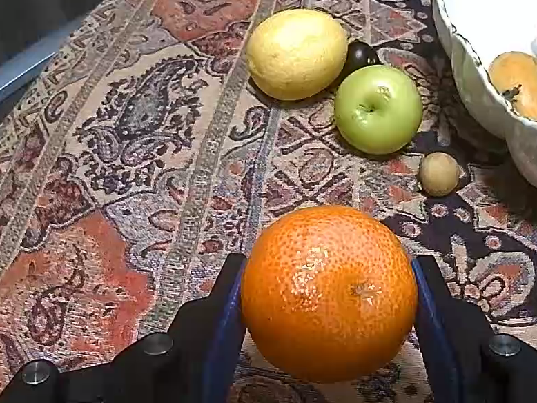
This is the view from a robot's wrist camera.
1. Let's figure out how wide the small tan round fruit near [439, 173] is.
2.6cm or so.
2. Which is nearer to the camera, would you say: the dark small fruit near [359, 54] or the small tan round fruit near [439, 173]?
The small tan round fruit is closest.
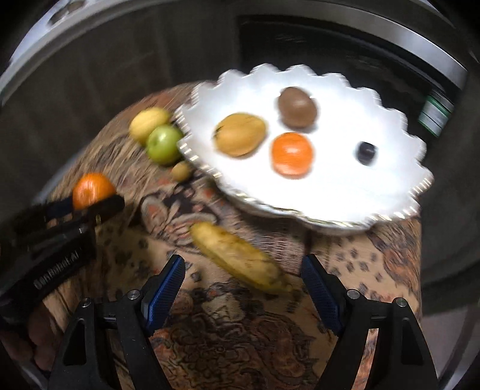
3. Let's figure out how wide the banana near [240, 258] is.
2.8cm or so.
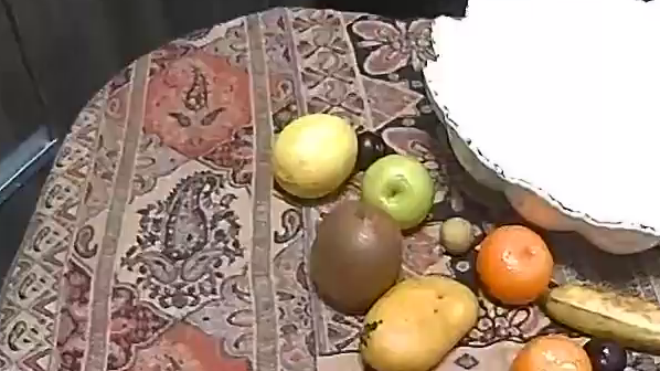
4. Let's figure out how wide the yellow lemon near [316, 156] is.
5.7cm or so.
